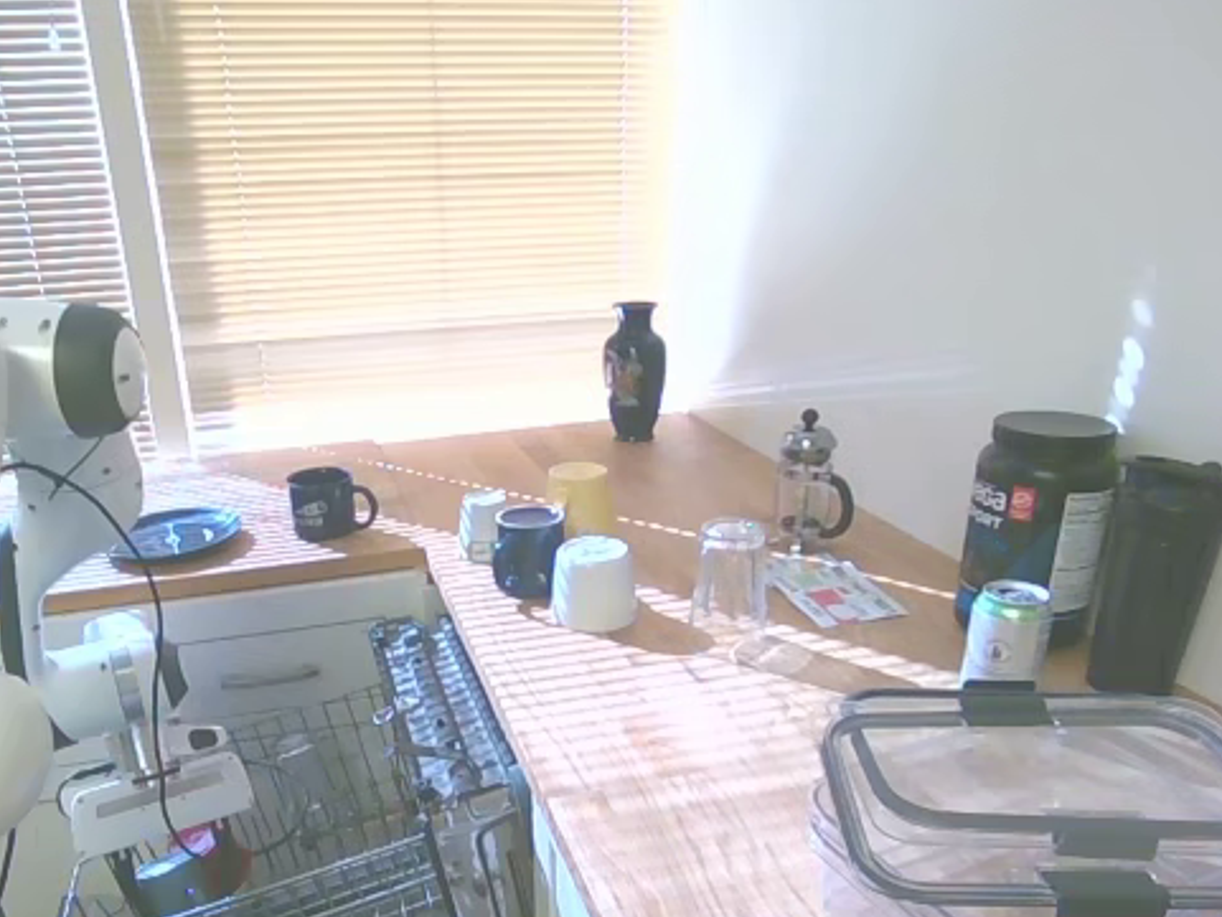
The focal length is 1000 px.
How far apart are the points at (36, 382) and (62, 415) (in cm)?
2.9
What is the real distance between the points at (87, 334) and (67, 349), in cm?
1.9
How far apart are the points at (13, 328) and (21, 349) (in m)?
0.017
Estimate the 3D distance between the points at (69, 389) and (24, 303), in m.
0.081
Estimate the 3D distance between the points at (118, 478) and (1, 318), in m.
0.190
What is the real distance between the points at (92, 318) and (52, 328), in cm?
2.9
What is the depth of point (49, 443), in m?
0.841
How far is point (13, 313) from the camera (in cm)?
73.4
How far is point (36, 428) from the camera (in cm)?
75.4
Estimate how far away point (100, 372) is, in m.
0.730
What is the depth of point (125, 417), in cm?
76.4
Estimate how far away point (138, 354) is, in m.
0.761
